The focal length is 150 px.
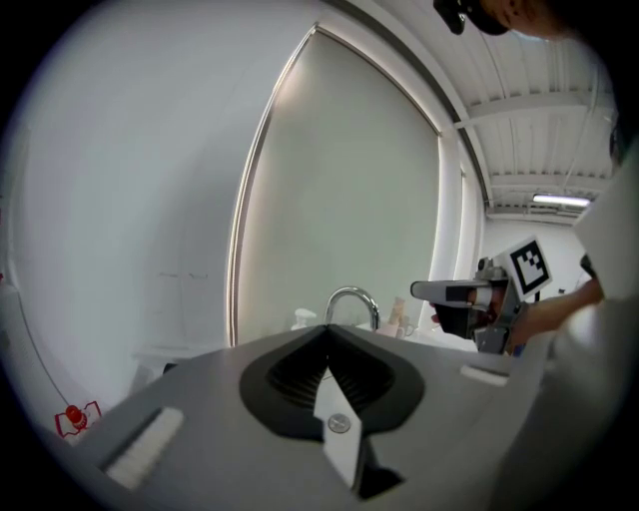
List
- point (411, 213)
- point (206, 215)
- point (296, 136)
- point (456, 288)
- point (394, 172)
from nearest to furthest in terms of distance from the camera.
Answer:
1. point (456, 288)
2. point (206, 215)
3. point (296, 136)
4. point (394, 172)
5. point (411, 213)

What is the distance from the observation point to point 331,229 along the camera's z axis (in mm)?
596

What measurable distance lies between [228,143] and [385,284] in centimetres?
91.8

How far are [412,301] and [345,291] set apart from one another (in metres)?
1.005

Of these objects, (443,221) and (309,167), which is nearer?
(309,167)

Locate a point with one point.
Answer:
(326, 328)

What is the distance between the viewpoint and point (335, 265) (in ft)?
2.051

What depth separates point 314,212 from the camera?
1.801 feet

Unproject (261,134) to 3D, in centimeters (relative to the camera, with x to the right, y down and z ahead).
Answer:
(-20.5, -41.3, 41.4)

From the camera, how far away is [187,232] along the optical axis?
251 millimetres

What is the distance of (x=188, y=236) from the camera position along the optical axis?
254 millimetres

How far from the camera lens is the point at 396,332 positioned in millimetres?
520

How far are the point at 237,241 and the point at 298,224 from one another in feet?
0.696

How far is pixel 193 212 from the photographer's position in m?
0.253

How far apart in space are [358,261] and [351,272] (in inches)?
2.46

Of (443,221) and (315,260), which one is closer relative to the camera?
(315,260)

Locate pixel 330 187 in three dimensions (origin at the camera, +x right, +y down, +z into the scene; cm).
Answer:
(4.0, -27.0, 57.2)

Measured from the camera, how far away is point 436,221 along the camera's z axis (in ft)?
3.730
